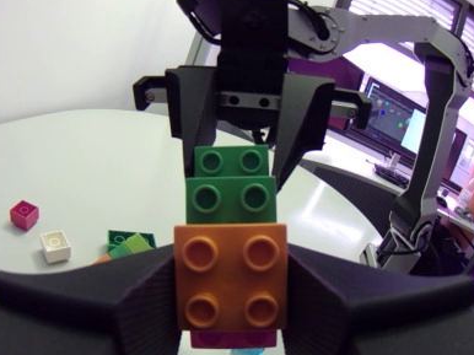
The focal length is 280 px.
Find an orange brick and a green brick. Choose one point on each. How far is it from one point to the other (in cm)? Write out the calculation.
Orange brick: pixel (232, 273), depth: about 8.0 cm
Green brick: pixel (233, 182), depth: about 9.3 cm
Gap in the image plane: about 2.7 cm
Depth gap = 9.3 - 8.0 = 1.3 cm
Distance = sqrt(gap in the image plane^2 + depth gap^2) = sqrt(2.7^2 + 1.3^2) = 3.0 cm
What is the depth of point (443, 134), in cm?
37.8
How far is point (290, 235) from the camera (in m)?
0.525
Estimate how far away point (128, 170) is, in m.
0.544
